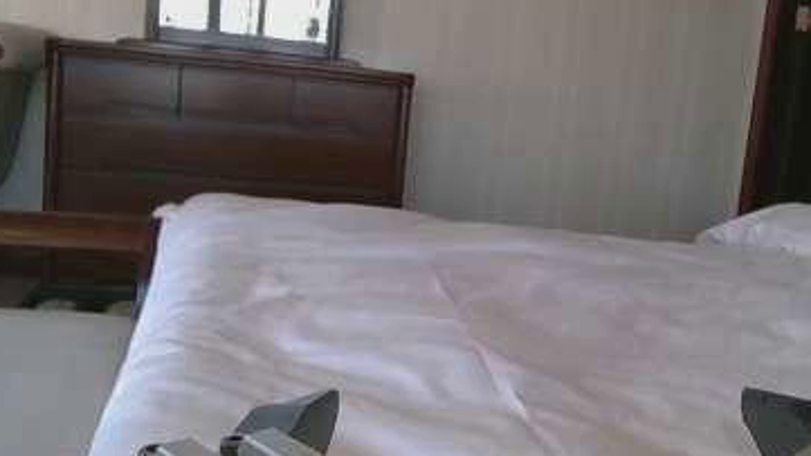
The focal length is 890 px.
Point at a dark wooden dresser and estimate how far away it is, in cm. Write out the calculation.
Location: (153, 124)
Edges: (47, 125), (405, 136)
Span in the image = √((405 − 47)² + (136 − 125)²) = 358 px
Real span ≈ 112.8 cm
Distance from the camera = focal length × real span ÷ span in the image = 890 × 112.8 ÷ 358 = 280.4 cm
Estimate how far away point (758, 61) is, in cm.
378.3
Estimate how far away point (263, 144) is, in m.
2.930
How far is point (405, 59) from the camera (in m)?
3.475
